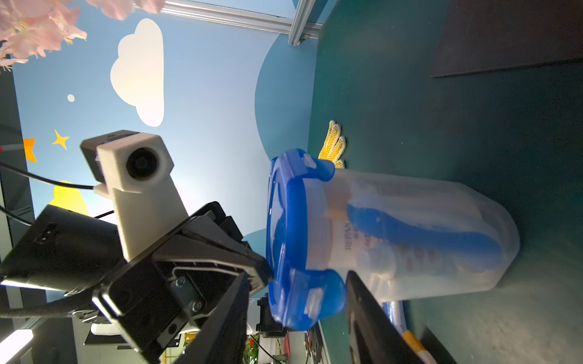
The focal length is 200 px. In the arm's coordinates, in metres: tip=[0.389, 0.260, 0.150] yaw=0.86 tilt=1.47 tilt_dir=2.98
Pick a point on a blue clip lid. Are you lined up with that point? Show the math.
Blue clip lid: at (306, 293)
Going straight down, the gripper lands at: (327, 288)
Offset right in the picture ≈ -0.004 m
Offset up in the picture ≈ -0.003 m
Picture right, in the arm's axes = (cos(yaw), sin(yaw)) = (cos(0.86), sin(0.86)) = (0.652, 0.758)
Picture up, in the arm's axes = (-sin(yaw), cos(yaw)) = (-0.758, 0.652)
Move = offset right × picture right + offset up × picture up = -0.004 × (0.652, 0.758) + (-0.003) × (-0.758, 0.652) = (0.000, -0.005) m
Target = tip + move = (0.389, 0.260) + (0.000, -0.005) = (0.389, 0.255) m
Distance to move = √(0.000² + (-0.005)²) = 0.005 m
Lined up (within 0.02 m)? 0.005 < 0.02, so yes
